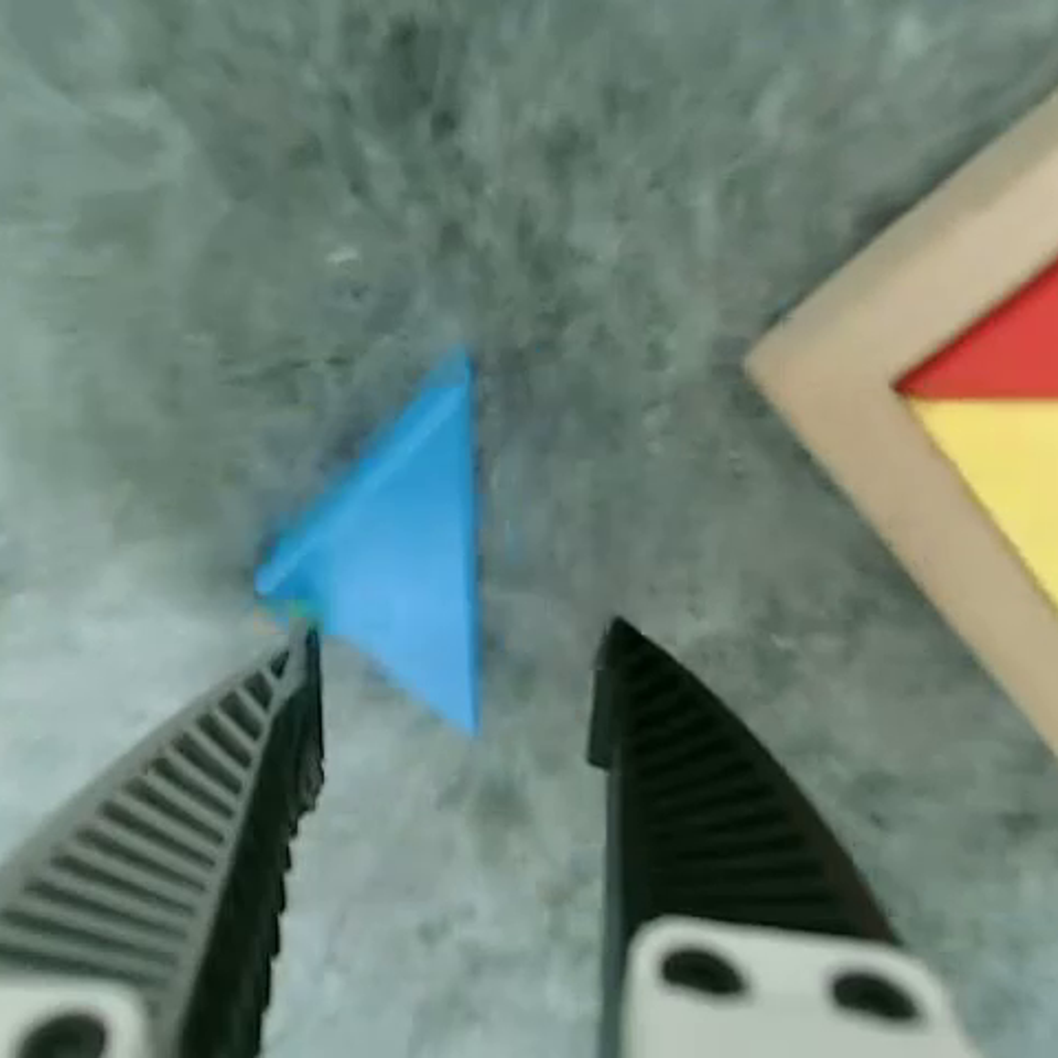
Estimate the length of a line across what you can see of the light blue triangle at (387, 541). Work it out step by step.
Actual span ≈ 2.3 cm
Endpoints: (274, 541), (477, 541)
Span in the image = 477 − 274 = 203 px
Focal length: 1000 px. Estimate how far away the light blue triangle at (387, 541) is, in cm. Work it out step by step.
Distance = focal length × actual span ÷ span in the image = 1000 × 2.3 ÷ 203 = 11.3 cm
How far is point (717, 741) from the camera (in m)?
0.102
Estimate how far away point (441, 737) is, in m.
0.132
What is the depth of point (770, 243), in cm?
9.9
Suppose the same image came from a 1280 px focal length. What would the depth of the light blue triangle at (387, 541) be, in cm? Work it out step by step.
Distance = focal length × actual span ÷ span in the image = 1280 × 2.3 ÷ 203 = 14.5 cm
